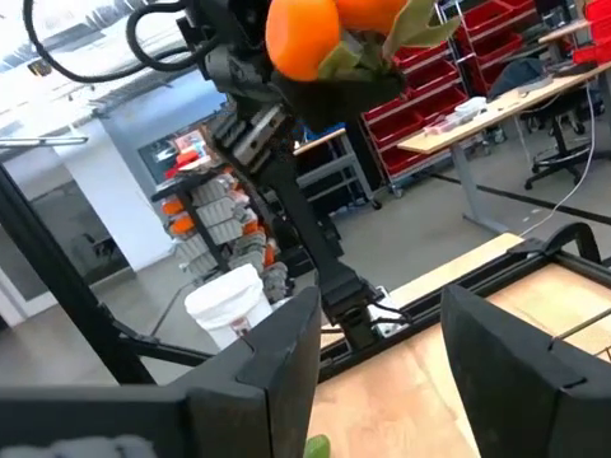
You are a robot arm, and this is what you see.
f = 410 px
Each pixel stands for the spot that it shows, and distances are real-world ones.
What's the length of the vector from the spot at x=401, y=181 to the spot at x=266, y=275?
7.4 feet.

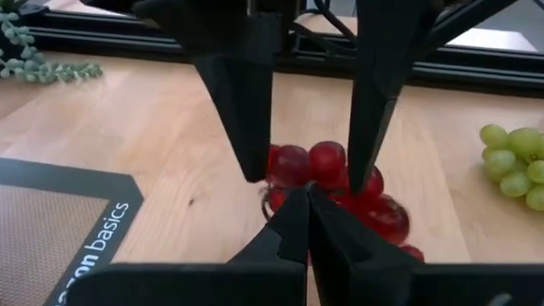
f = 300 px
What's the length of the vector from the spot at x=437, y=206 to the spot at x=197, y=257?
0.6 feet.

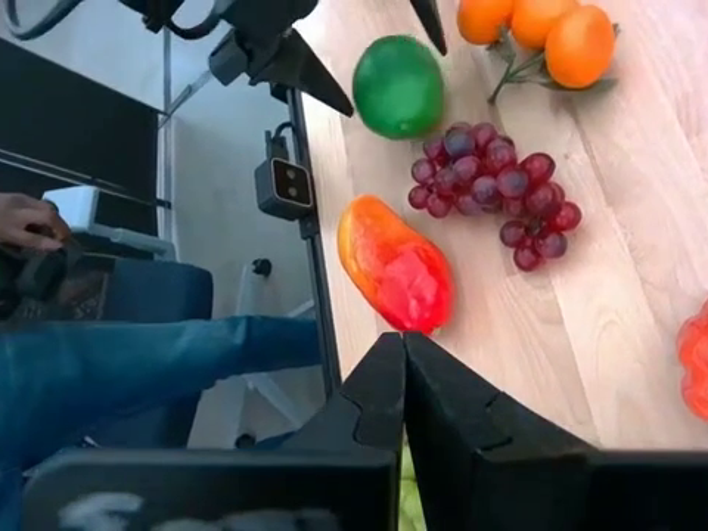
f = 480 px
What's the length of the vector from the spot at x=373, y=53 to the spot at x=59, y=182?
6.6 feet.

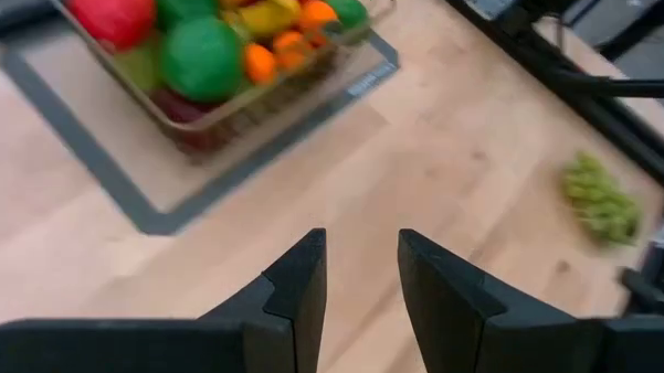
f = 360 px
What's the length of the vector from the spot at x=168, y=267 to the spot at x=324, y=74?
0.9 feet.

